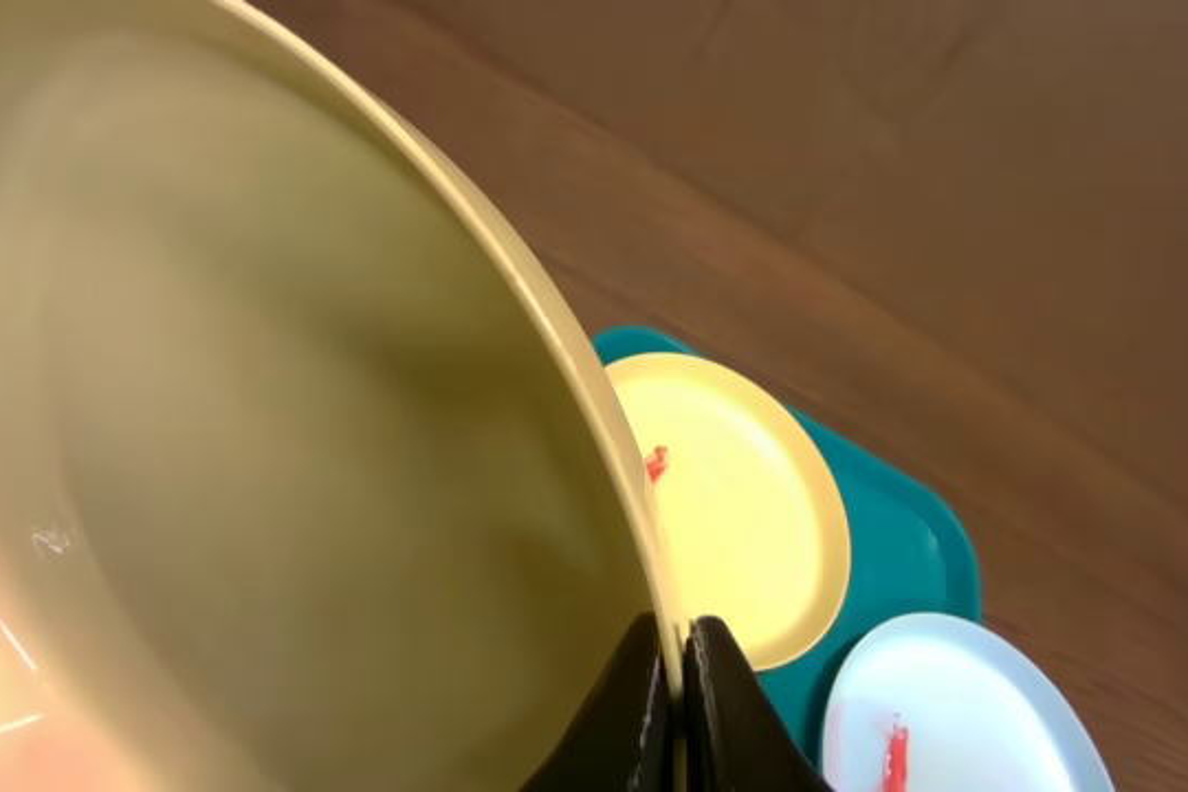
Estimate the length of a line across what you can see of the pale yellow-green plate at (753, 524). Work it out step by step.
Physical size ≈ 18.0 cm
Opposite edges: (700, 358), (793, 659)
Apparent size = √((793 - 700)² + (659 - 358)²) = 315 px
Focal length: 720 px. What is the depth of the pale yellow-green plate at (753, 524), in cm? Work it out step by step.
Distance from the camera = focal length × physical size / apparent size = 720 × 18.0 / 315 = 41.1 cm
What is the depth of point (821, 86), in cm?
51.9
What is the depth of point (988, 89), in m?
0.498
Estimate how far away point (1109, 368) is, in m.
0.644
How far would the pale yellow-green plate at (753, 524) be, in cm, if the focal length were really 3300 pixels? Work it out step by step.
Distance from the camera = focal length × physical size / apparent size = 3300 × 18.0 / 315 = 188.6 cm
